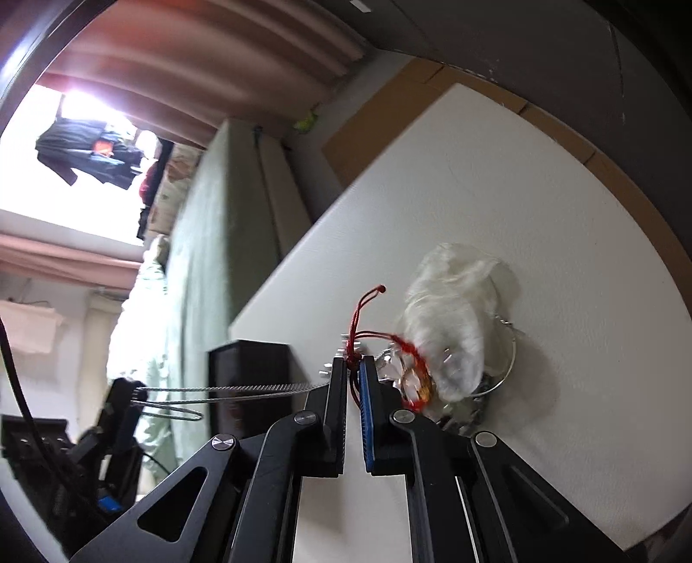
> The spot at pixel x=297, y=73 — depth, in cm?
98.6
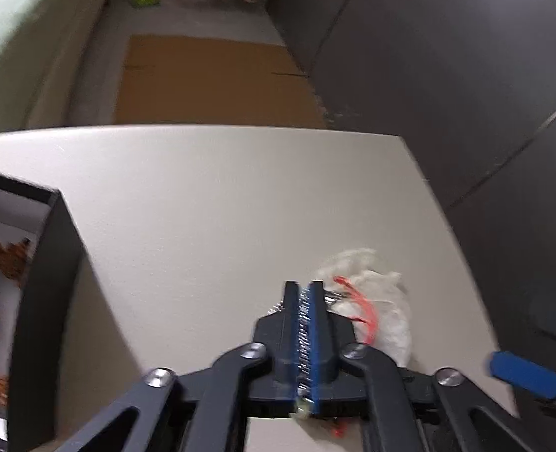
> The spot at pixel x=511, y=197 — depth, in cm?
45.2
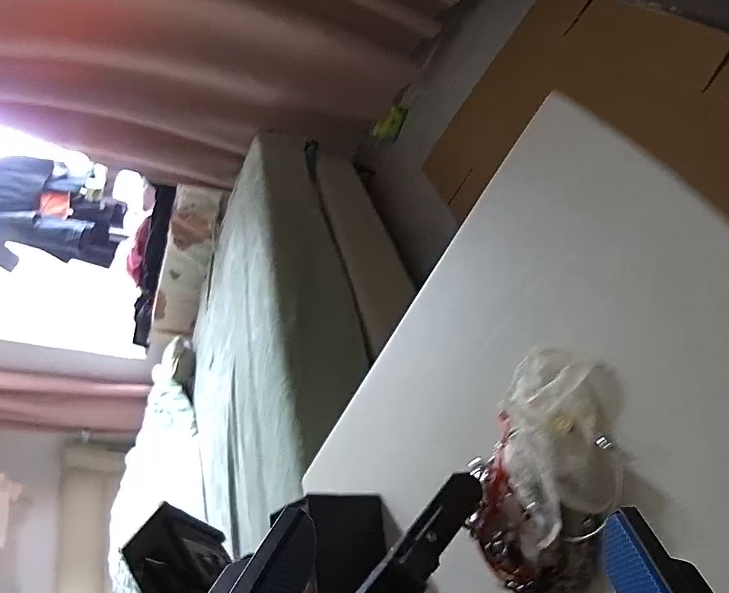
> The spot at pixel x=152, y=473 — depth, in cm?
139.4
